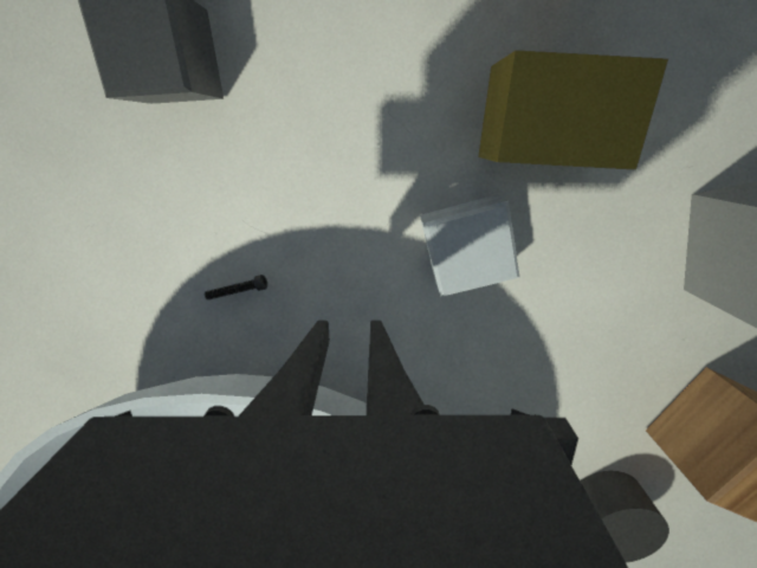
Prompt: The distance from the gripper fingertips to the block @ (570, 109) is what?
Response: 90 millimeters

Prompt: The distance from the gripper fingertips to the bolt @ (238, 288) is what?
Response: 58 millimeters

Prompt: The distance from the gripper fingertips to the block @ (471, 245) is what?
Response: 51 millimeters

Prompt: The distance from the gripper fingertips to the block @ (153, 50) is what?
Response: 95 millimeters

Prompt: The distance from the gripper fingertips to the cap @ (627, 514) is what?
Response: 157 millimeters

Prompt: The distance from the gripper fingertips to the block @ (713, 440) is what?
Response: 151 millimeters

